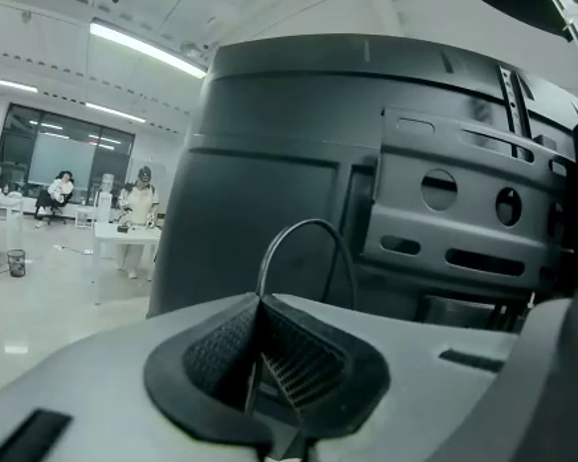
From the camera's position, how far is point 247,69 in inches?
10.35

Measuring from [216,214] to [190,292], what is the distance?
0.13 meters

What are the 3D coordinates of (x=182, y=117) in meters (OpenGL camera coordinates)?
(-2.274, 2.426, -3.508)

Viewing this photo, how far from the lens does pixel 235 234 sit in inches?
10.46

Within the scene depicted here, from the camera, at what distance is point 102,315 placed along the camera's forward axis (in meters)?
1.43

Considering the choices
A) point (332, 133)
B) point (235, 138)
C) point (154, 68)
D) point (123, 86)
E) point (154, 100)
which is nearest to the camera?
point (332, 133)

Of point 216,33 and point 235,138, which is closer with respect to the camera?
point 235,138

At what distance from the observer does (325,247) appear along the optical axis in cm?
23.8

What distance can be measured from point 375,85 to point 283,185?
185 millimetres

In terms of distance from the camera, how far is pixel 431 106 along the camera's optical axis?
0.20m

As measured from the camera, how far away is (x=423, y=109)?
20.6 centimetres

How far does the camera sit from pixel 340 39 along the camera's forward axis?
0.24m

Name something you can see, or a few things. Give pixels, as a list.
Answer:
- cable (300, 222)

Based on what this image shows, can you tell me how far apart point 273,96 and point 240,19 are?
184.2cm

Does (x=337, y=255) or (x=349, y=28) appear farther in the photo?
(x=349, y=28)

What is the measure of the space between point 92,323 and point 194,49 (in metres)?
2.61

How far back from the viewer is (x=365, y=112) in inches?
8.78

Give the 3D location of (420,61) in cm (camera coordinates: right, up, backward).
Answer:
(20.3, 23.3, -20.8)
